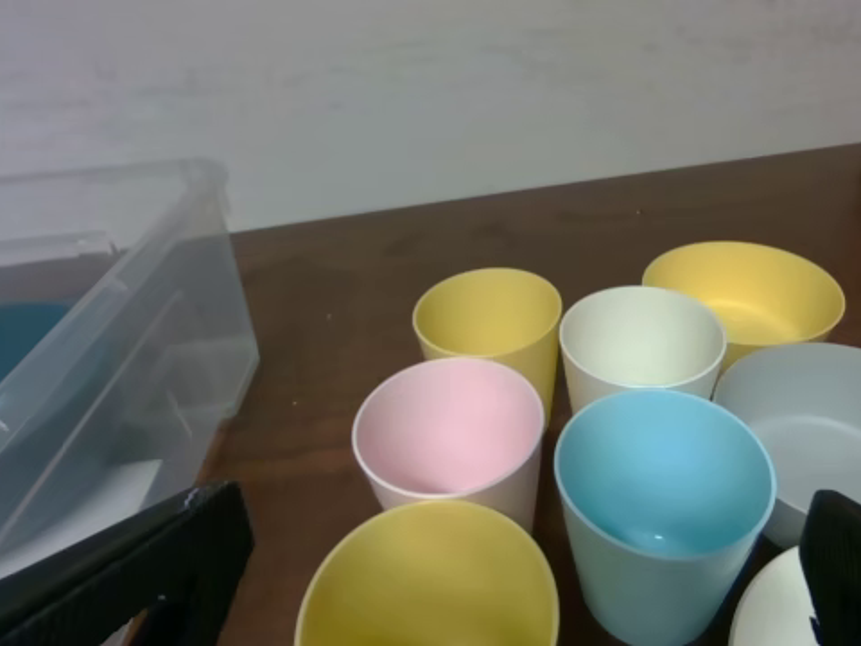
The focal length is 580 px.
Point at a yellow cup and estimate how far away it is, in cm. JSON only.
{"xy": [436, 576], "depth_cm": 21.1}
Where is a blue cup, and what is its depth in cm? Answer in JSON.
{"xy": [662, 467], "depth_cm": 25.1}
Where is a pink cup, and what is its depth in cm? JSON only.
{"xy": [452, 419], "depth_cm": 27.5}
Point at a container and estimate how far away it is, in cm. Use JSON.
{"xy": [97, 304], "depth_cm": 22.8}
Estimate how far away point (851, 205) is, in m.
0.548
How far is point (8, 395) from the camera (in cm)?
18.3
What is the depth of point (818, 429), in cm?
32.0
